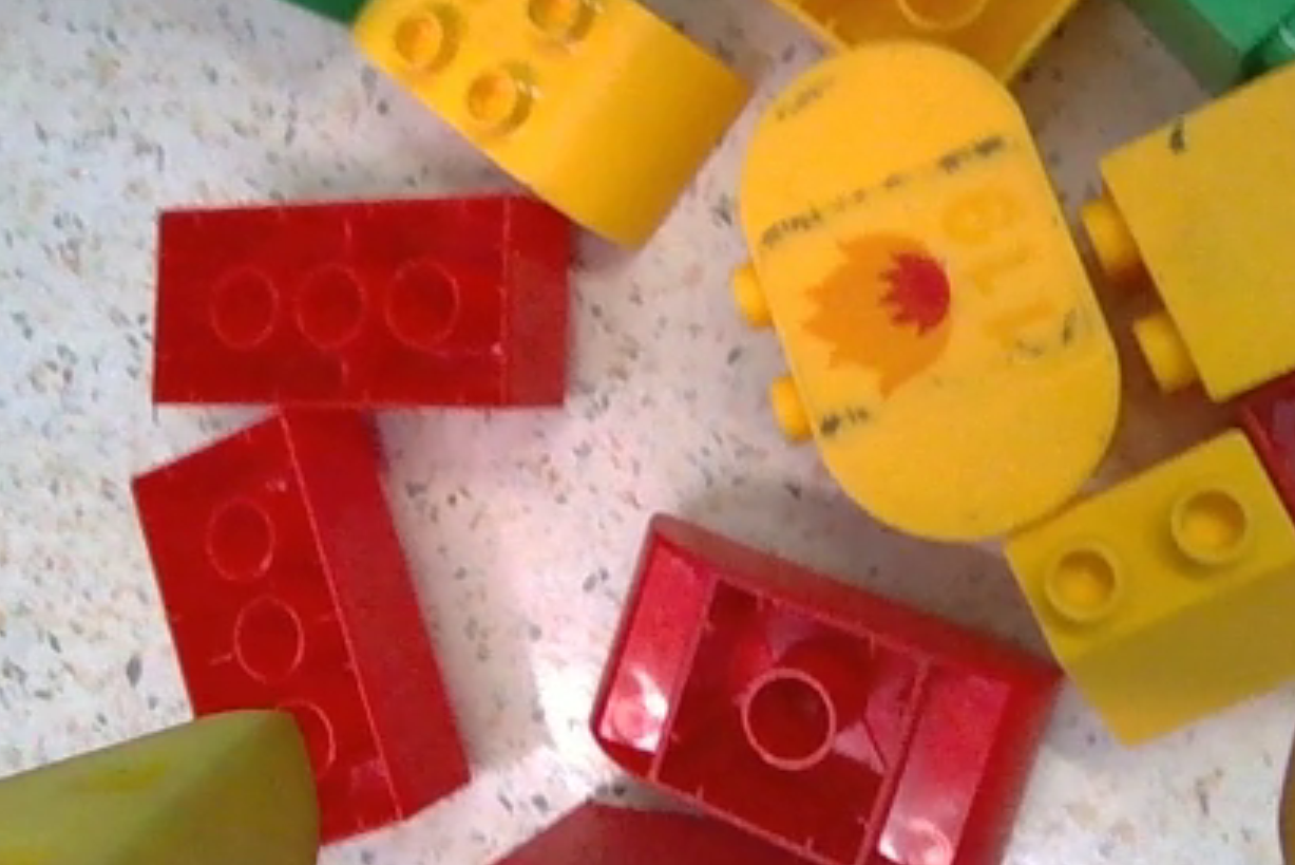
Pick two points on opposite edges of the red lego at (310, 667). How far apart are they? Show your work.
Actual size: about 6.3 cm
Endpoints: (244, 431), (356, 830)
Size in pixels = sqrt((356 - 244)^2 + (830 - 431)^2) = 414 px
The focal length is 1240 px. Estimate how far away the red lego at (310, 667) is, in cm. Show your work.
Depth = focal length * actual size / size in pixels = 1240 * 6.3 / 414 = 18.9 cm
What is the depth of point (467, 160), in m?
0.208
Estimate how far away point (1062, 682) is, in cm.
16.8
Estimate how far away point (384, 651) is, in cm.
18.9
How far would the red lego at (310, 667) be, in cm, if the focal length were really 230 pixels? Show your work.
Depth = focal length * actual size / size in pixels = 230 * 6.3 / 414 = 3.5 cm
